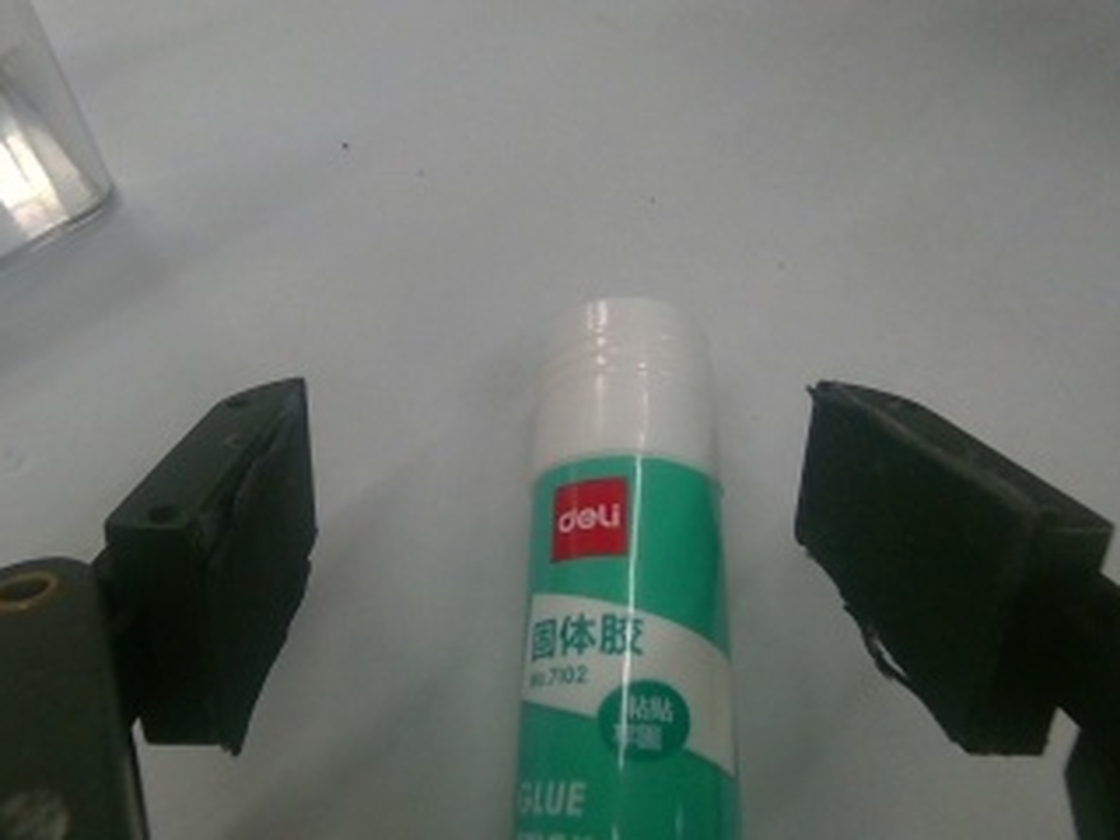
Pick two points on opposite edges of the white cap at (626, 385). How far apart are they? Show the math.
Actual size ≈ 2.3 cm
Opposite edges: (545, 384), (713, 387)
Size in the image = √((713 - 545)² + (387 - 384)²) = 168 px
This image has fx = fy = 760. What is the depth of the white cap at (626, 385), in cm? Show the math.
Distance from the camera = focal length × actual size / size in the image = 760 × 2.3 / 168 = 10.4 cm
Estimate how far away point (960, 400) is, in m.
0.13
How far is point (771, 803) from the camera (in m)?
0.10
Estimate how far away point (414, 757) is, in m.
0.10
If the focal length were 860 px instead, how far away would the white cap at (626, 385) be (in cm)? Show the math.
Distance from the camera = focal length × actual size / size in the image = 860 × 2.3 / 168 = 11.8 cm
